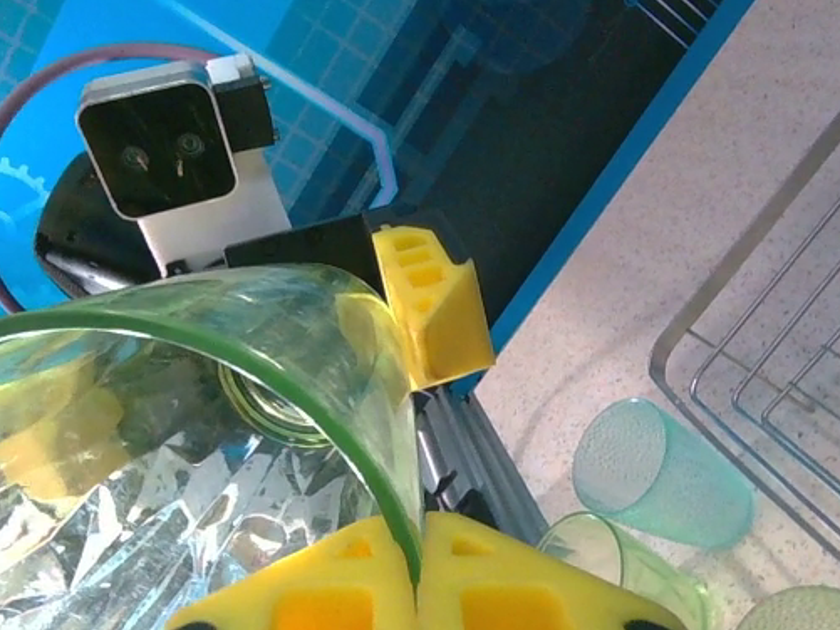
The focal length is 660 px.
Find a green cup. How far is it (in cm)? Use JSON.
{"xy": [582, 540], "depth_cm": 40.6}
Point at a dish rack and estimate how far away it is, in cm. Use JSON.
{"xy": [802, 357], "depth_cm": 44.2}
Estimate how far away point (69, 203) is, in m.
0.279
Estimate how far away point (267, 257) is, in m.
0.225
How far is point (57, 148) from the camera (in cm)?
70.3
